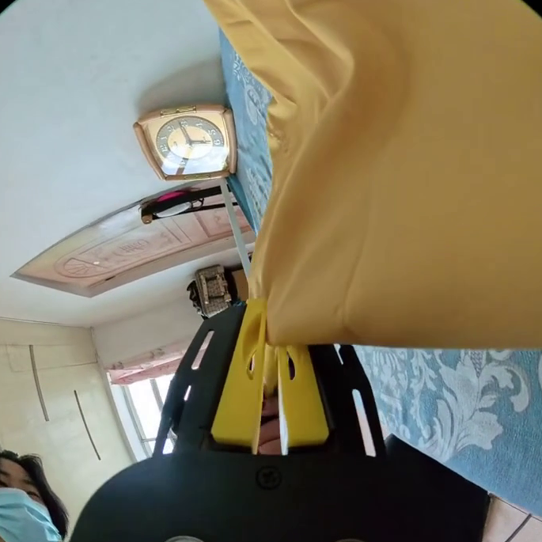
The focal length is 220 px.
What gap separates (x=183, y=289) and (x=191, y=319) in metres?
0.549

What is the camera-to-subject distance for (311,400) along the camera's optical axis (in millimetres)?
64

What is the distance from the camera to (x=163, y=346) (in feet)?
10.840

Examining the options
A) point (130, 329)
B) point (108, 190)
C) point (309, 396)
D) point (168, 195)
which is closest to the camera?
point (309, 396)

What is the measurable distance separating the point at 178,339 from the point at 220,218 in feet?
7.619

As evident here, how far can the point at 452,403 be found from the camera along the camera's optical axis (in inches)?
5.27

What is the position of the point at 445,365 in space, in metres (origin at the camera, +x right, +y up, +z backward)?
(0.156, -0.076, -0.147)

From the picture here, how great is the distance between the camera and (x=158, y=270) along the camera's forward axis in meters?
2.442

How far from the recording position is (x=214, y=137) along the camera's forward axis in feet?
3.176

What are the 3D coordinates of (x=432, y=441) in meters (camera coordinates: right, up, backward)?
(0.178, -0.175, -0.151)

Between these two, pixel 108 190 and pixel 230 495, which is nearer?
pixel 230 495

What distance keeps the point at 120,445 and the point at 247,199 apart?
14.970ft

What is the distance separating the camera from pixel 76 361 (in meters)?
2.606

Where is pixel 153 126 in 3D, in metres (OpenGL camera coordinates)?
(-0.520, 0.673, -0.827)

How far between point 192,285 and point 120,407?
9.377ft

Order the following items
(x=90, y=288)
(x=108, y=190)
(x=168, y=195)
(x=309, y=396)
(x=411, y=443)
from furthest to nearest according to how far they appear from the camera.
(x=90, y=288) → (x=168, y=195) → (x=108, y=190) → (x=411, y=443) → (x=309, y=396)

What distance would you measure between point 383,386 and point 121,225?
6.248 feet

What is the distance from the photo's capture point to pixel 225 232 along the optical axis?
7.780 ft

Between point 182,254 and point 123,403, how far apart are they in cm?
319.2

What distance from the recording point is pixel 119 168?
3.368ft

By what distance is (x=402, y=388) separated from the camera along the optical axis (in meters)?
0.214

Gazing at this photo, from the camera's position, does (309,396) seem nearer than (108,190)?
Yes

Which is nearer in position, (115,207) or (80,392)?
(115,207)
